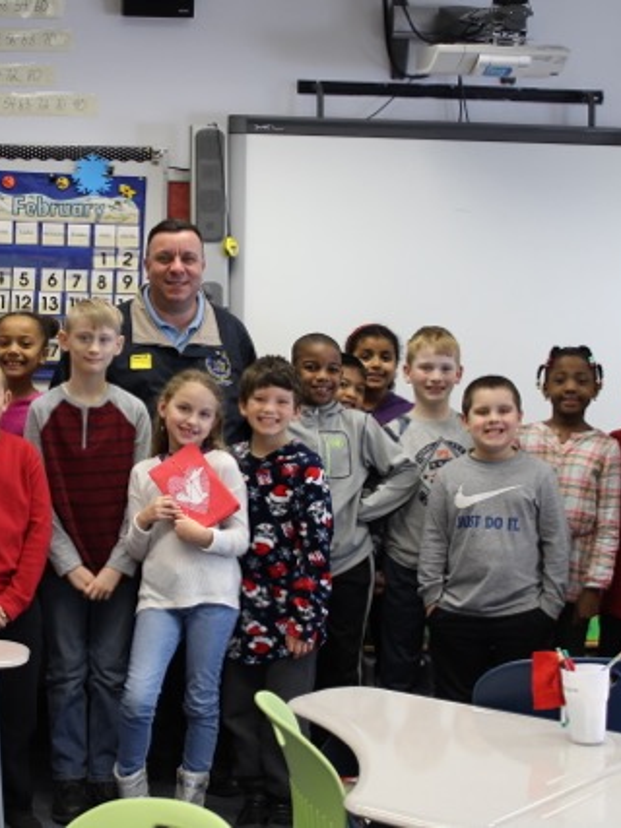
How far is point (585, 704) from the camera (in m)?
2.523
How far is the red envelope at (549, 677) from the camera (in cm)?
265.0
